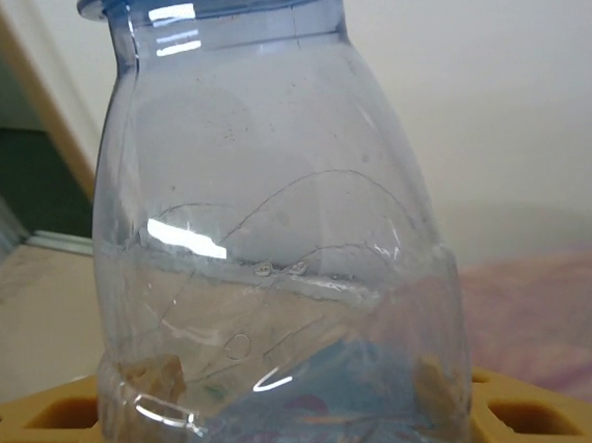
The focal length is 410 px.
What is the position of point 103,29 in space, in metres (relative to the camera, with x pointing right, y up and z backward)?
(-0.268, 0.268, -0.571)

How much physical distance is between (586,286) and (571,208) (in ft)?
0.906

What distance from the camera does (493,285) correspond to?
0.935 feet

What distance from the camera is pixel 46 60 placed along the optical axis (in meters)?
0.650

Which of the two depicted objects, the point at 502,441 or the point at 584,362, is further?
the point at 584,362

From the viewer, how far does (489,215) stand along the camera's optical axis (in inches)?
21.87

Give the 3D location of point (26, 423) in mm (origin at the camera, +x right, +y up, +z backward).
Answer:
(-42, -32, -63)

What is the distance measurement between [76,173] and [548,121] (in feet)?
2.626

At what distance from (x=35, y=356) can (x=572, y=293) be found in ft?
2.381

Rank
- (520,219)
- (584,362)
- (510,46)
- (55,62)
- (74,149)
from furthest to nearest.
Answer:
(74,149)
(55,62)
(520,219)
(510,46)
(584,362)

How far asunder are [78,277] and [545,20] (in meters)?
0.807

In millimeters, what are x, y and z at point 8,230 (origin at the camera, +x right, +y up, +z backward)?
(-625, -20, -887)

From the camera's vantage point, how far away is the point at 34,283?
77.1 cm

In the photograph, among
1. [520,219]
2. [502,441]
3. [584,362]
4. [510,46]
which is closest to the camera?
[502,441]

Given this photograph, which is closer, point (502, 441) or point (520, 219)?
point (502, 441)

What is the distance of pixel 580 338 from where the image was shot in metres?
0.312

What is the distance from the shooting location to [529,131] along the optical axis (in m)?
0.463

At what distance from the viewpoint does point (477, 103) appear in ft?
1.515

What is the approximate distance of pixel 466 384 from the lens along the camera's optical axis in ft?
0.254

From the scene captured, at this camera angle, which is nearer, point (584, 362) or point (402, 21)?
point (584, 362)

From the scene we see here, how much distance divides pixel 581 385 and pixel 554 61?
0.308 m

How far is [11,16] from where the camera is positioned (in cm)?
61.1

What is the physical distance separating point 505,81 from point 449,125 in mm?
76
